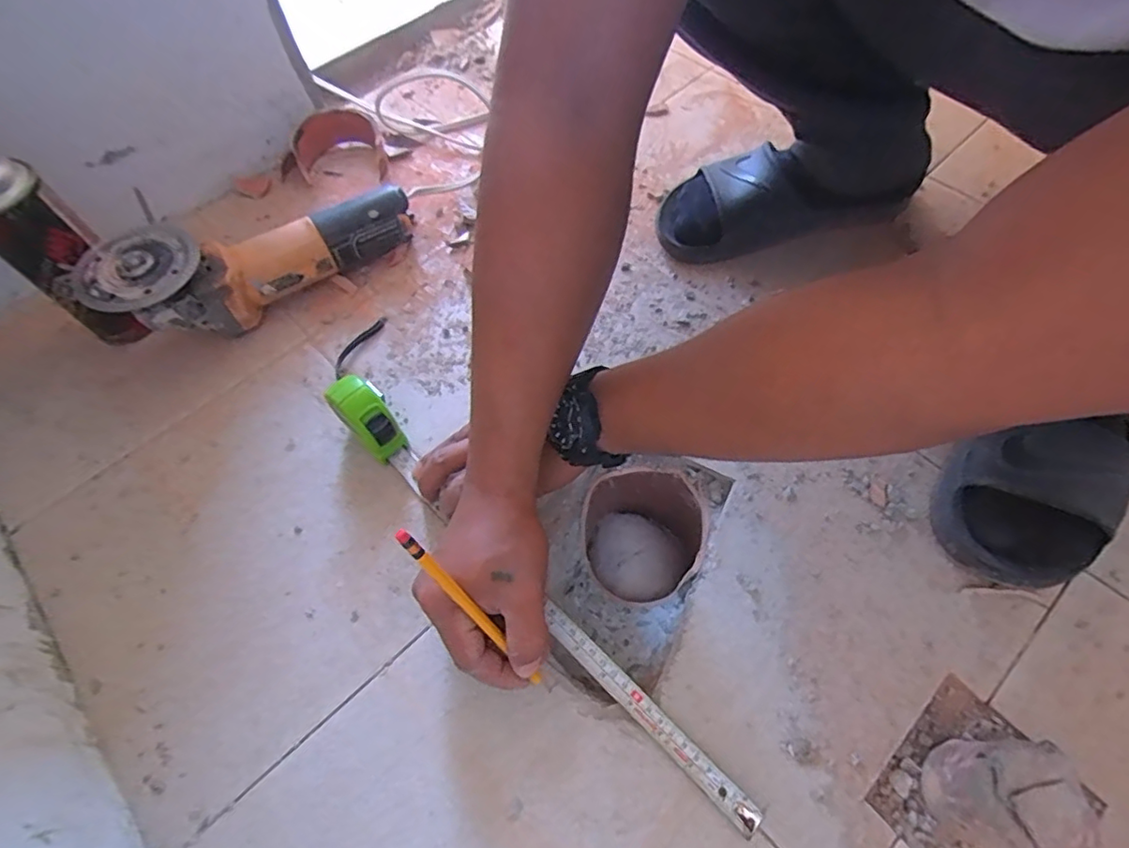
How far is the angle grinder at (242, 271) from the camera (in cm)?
54.6
